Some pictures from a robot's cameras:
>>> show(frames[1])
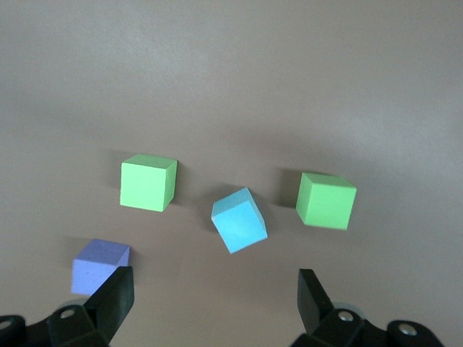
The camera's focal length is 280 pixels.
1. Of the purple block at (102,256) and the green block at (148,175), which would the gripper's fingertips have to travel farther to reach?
the purple block
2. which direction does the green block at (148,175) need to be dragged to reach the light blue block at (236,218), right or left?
right
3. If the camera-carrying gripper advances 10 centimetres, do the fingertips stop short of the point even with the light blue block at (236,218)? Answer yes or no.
yes
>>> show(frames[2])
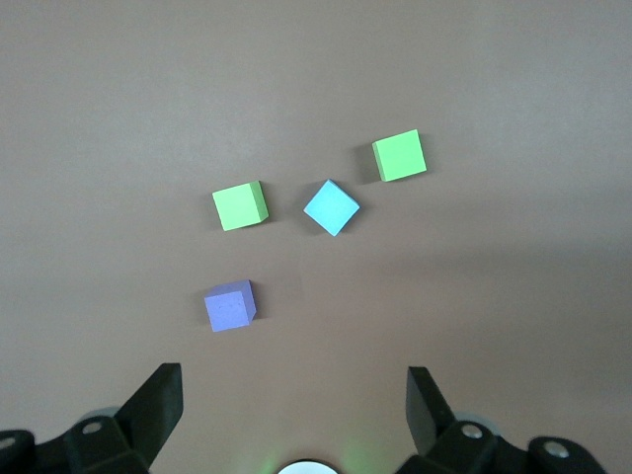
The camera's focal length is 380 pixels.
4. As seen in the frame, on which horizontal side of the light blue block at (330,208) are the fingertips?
left
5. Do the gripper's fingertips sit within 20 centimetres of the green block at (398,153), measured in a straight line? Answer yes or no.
no
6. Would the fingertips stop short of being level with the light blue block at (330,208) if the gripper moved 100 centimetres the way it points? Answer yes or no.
no
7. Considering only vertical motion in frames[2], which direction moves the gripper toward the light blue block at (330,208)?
up
